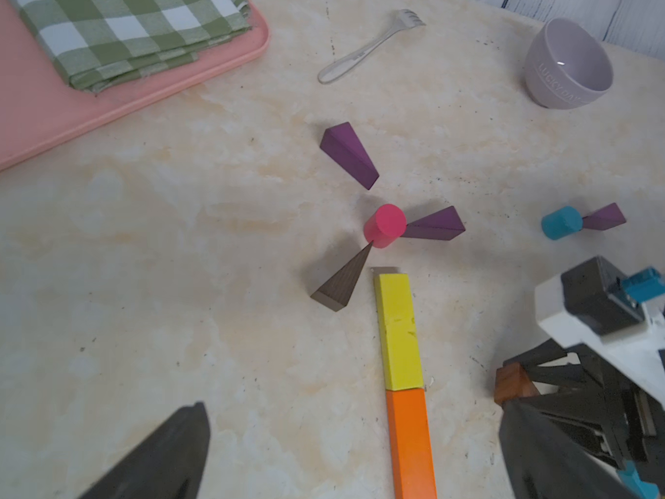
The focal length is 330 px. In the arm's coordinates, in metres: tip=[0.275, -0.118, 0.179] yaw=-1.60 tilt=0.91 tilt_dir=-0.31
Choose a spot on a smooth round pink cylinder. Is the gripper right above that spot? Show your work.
Smooth round pink cylinder: at (383, 225)
Where the gripper would land: (269, 391)
Error right in the image: about 0.083 m
Error up in the image: about 0.122 m
Image right, in the arm's axes = (cos(yaw), sin(yaw)) = (cos(-1.60), sin(-1.60)) = (-0.029, -1.000)
Image up, in the arm's axes = (-sin(yaw), cos(yaw)) = (1.000, -0.029)
Move = error right * image right + error up * image up = 0.083 * (-0.029, -1.000) + 0.122 * (1.000, -0.029) = (0.120, -0.087) m
Goal = tip + move = (0.275, -0.118) + (0.120, -0.087) = (0.395, -0.205) m
Length of the move = sqrt(0.120^2 + (-0.087)^2) = 0.148 m
Lined up (within 0.02 m)? 0.148 >= 0.02, so no
